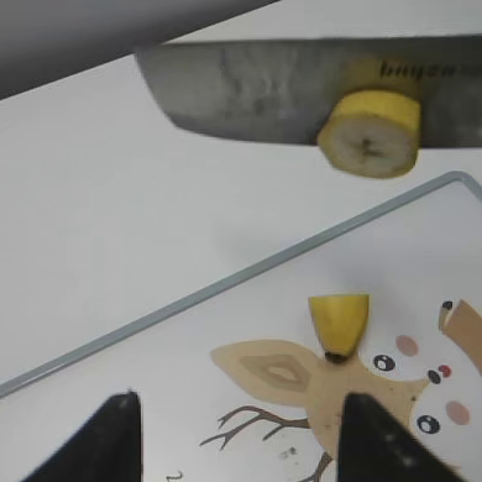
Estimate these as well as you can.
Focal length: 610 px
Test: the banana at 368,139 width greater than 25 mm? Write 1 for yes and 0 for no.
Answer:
1
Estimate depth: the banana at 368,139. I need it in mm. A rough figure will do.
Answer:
Roughly 240 mm.
